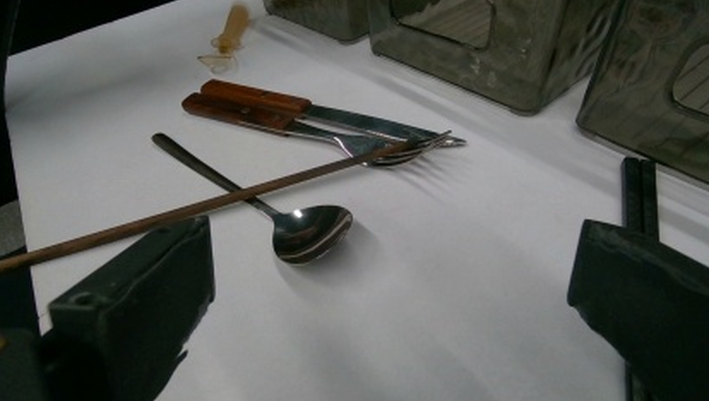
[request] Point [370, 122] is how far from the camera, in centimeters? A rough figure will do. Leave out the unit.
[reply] 23
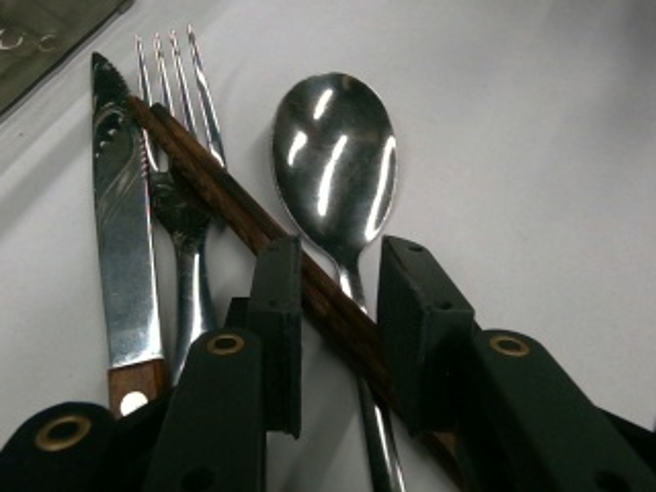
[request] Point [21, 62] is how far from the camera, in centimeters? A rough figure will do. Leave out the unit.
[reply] 13
